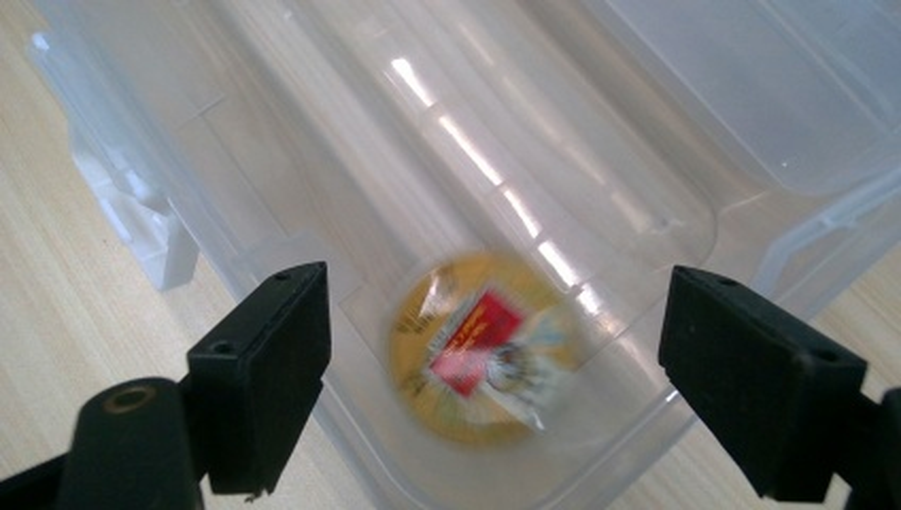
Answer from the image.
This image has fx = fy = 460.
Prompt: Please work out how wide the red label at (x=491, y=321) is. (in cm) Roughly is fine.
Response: 2 centimetres

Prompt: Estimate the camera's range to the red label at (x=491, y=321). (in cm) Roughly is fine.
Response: 21 centimetres

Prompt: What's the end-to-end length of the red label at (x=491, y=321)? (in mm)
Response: 44 millimetres

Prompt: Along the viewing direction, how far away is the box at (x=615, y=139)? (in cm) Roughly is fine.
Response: 24 centimetres

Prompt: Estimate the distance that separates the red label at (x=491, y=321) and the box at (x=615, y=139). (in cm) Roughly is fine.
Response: 11 centimetres

